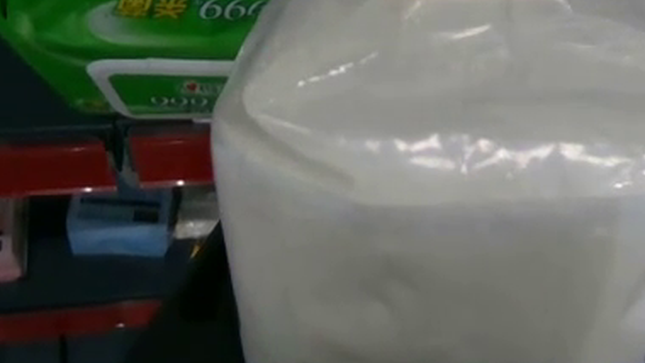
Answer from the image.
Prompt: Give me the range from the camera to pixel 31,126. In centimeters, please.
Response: 37.9 cm

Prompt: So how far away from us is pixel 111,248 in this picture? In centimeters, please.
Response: 77.3 cm

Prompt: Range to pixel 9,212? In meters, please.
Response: 0.763 m

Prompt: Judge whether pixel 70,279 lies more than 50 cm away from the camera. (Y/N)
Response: Y

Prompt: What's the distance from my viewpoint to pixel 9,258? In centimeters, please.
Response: 74.4 cm

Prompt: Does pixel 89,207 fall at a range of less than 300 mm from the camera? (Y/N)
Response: N

